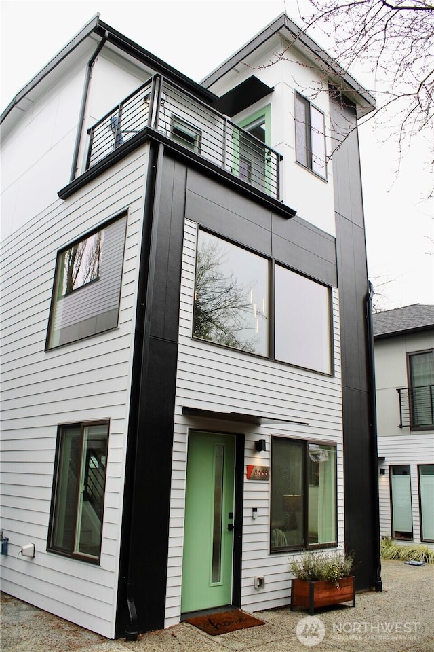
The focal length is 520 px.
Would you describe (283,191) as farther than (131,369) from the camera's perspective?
Yes

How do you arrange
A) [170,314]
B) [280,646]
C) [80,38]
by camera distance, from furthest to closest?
[80,38] → [170,314] → [280,646]

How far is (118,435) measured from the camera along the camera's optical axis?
223 inches

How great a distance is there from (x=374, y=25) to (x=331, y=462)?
19.7 ft

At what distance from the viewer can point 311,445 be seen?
7910 millimetres

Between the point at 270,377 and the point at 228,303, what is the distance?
49.4 inches

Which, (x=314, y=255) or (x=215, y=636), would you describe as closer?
(x=215, y=636)

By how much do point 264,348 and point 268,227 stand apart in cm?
194

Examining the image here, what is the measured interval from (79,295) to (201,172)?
239cm

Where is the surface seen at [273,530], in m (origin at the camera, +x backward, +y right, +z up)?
(-6.98, 0.76, -2.75)

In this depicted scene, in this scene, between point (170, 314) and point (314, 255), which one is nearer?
point (170, 314)

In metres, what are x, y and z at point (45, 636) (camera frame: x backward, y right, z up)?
(-5.23, -1.73, -3.13)

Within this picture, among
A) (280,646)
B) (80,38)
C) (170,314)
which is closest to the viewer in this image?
(280,646)

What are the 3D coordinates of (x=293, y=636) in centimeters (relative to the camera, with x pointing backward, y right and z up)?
(-555, 83, -332)

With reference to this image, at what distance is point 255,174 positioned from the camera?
8961 millimetres

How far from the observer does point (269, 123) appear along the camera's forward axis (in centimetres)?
927

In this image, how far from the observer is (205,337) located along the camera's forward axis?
22.0 ft

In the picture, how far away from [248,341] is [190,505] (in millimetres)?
2377

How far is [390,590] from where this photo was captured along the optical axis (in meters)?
8.27

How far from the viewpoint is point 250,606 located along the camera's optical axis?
6.47 metres

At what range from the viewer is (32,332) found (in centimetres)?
812

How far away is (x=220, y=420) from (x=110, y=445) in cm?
150

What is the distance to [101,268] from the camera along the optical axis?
6.91m
